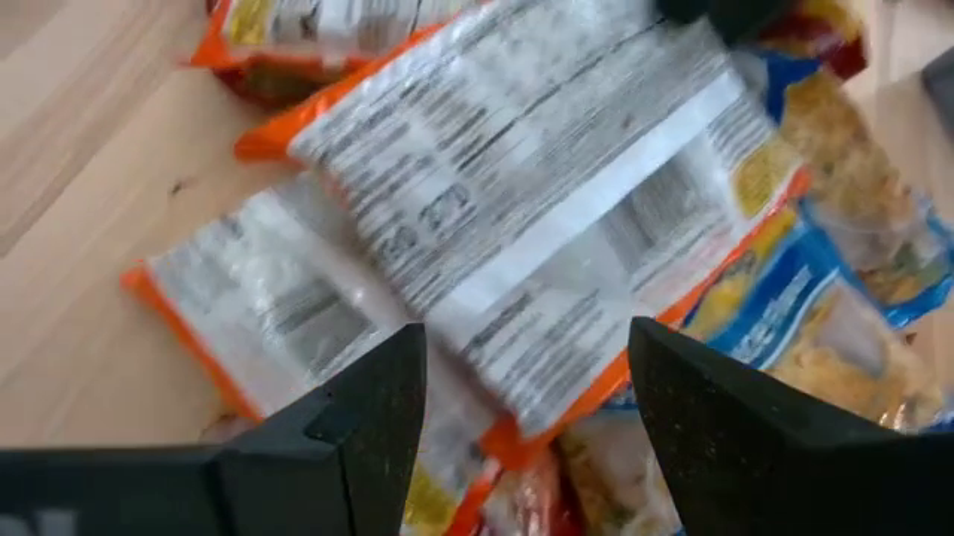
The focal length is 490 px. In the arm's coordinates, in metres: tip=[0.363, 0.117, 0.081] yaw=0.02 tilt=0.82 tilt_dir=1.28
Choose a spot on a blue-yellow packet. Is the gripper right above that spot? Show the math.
Blue-yellow packet: pixel (875, 216)
Where the gripper would land: (429, 403)
Gap right in the picture: about 0.174 m
Gap up in the picture: about 0.075 m
Picture right, in the arm's axes = (cos(yaw), sin(yaw)) = (cos(0.02), sin(0.02)) = (1.000, 0.020)
Picture up, in the arm's axes = (-sin(yaw), cos(yaw)) = (-0.020, 1.000)
Move = gap right * picture right + gap up * picture up = 0.174 * (1.000, 0.020) + 0.075 * (-0.020, 1.000) = (0.172, 0.078) m
Goal = tip + move = (0.363, 0.117) + (0.172, 0.078) = (0.535, 0.195) m
Length of the move = sqrt(0.172^2 + 0.078^2) = 0.189 m
Lined up (within 0.02 m)? 0.189 >= 0.02, so no
